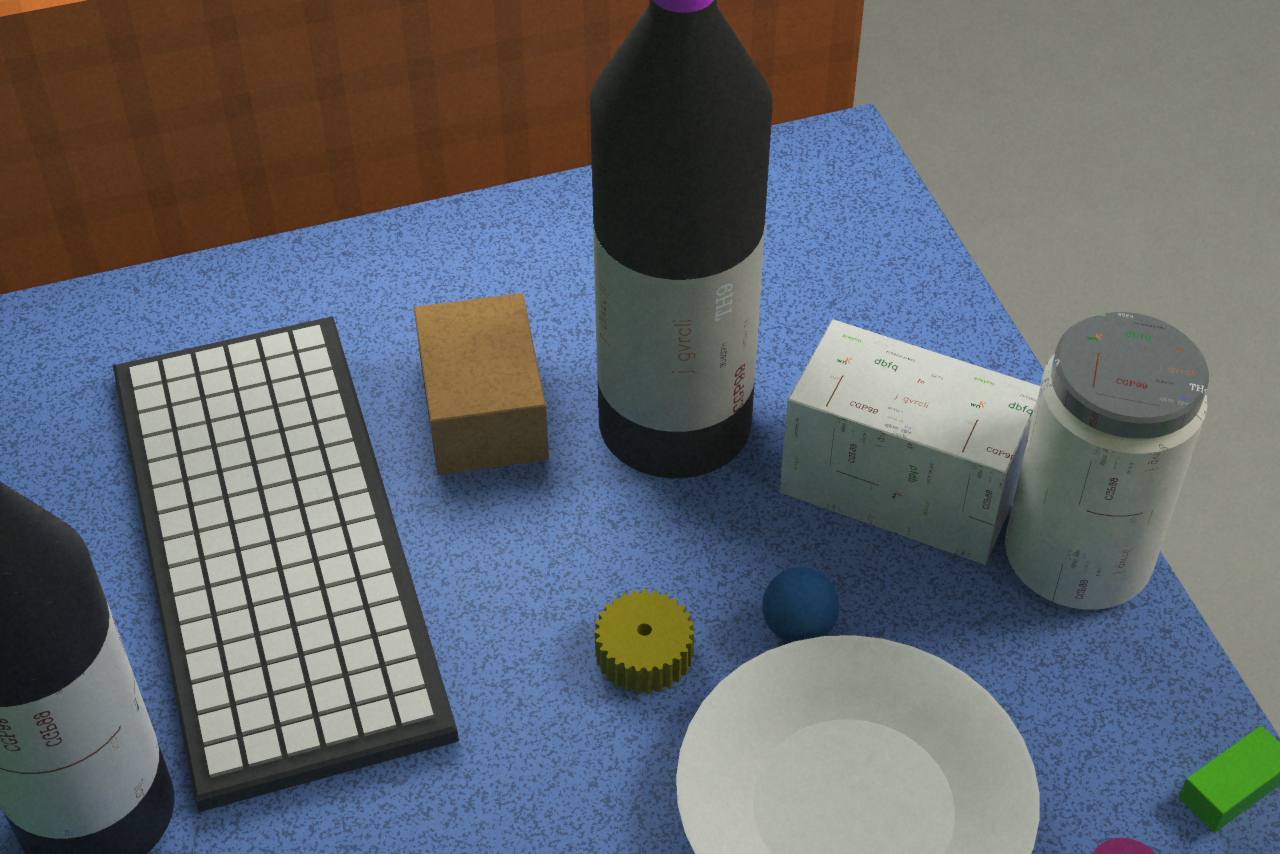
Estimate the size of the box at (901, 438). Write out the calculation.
Real span ≈ 12.7 cm
Endpoints: (787, 400), (1018, 477)
Span in the image = √((1018 − 787)² + (477 − 400)²) = 243 px
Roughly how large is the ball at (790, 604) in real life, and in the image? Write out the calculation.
Real span ≈ 3.8 cm
Endpoints: (763, 610), (837, 596)
Span in the image = √((837 − 763)² + (610 − 596)²) = 75 px
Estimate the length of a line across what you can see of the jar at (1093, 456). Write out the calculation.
Real span ≈ 7.7 cm
Endpoints: (1029, 435), (1181, 485)
Span in the image = √((1181 − 1029)² + (485 − 435)²) = 160 px
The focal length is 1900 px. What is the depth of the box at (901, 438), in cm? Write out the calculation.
Distance = focal length × real span / span in the image = 1900 × 12.7 / 243 = 99.3 cm
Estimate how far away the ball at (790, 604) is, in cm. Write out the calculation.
Distance = focal length × real span / span in the image = 1900 × 3.8 / 75 = 96.3 cm
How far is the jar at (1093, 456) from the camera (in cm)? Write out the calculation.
Distance = focal length × real span / span in the image = 1900 × 7.7 / 160 = 91.4 cm
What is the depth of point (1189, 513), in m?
2.05
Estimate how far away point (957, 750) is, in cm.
93.3
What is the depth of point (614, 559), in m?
1.02
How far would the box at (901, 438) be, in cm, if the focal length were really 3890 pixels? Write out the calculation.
Distance = focal length × real span / span in the image = 3890 × 12.7 / 243 = 203.3 cm
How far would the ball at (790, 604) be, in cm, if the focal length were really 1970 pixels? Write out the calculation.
Distance = focal length × real span / span in the image = 1970 × 3.8 / 75 = 99.8 cm
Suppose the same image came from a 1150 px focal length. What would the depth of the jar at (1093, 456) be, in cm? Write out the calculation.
Distance = focal length × real span / span in the image = 1150 × 7.7 / 160 = 55.3 cm
